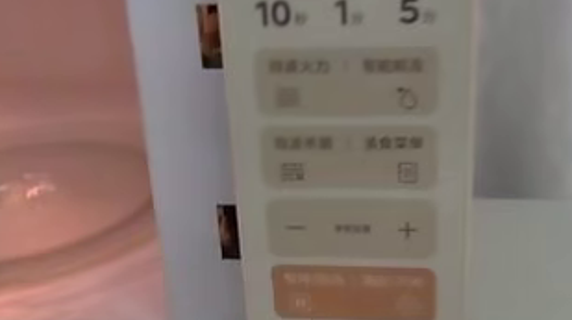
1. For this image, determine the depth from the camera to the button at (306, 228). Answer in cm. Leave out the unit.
25.4
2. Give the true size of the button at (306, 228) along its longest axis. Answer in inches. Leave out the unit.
2.2
